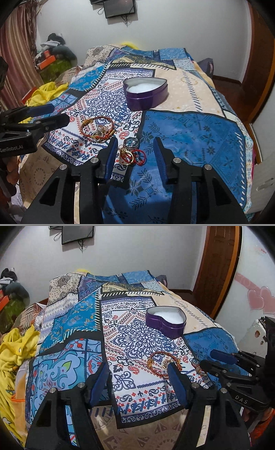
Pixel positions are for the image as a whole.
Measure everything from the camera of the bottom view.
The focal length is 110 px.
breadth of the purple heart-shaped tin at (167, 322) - 93 mm
